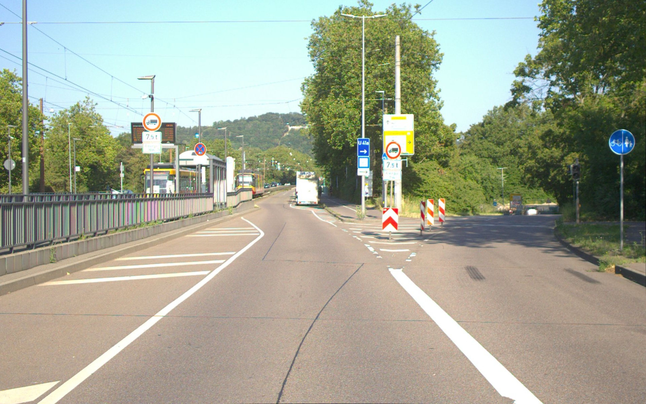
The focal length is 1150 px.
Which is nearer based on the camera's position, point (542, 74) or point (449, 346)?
point (449, 346)

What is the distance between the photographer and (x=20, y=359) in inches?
413

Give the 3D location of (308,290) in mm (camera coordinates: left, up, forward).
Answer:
(192, -1462, 18301)

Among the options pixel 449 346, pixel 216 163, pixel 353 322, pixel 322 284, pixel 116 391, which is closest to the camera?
pixel 116 391

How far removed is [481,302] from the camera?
55.3ft

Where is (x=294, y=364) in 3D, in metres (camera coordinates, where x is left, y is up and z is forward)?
(0.23, -1.48, 10.31)

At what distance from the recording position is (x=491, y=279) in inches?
844

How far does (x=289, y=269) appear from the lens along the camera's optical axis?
23416 millimetres

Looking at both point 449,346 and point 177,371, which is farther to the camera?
point 449,346

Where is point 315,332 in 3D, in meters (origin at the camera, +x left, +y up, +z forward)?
(0.06, -1.49, 12.88)

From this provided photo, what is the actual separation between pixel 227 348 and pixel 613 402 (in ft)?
13.7

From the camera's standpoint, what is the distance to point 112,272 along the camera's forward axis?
2132 cm

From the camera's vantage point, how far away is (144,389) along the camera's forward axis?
29.7 ft

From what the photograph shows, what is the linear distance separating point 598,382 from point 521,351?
5.78 ft

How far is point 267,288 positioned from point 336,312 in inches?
152

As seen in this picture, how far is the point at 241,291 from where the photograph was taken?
18023 millimetres

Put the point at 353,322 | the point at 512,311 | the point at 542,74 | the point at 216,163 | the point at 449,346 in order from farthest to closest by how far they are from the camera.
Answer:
the point at 542,74 > the point at 216,163 > the point at 512,311 > the point at 353,322 > the point at 449,346

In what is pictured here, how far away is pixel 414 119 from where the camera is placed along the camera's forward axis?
76.6 metres

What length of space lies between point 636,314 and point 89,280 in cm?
919

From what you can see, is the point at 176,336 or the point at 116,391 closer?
the point at 116,391

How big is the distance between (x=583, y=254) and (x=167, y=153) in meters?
13.4

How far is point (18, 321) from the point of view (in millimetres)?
13501

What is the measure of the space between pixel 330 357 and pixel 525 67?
59.8 m
